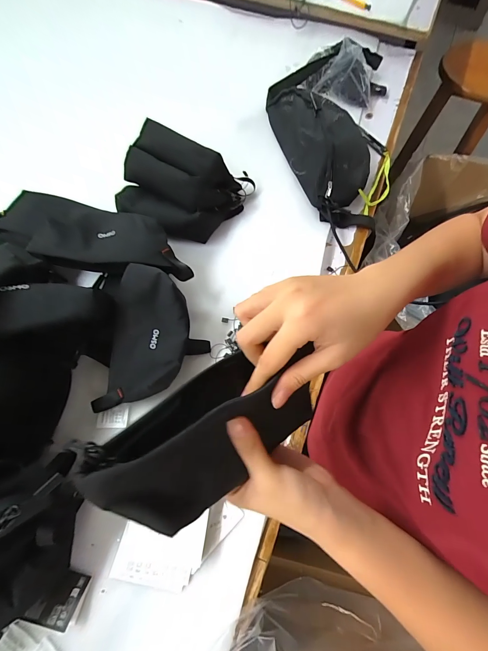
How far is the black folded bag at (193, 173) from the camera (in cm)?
48.0
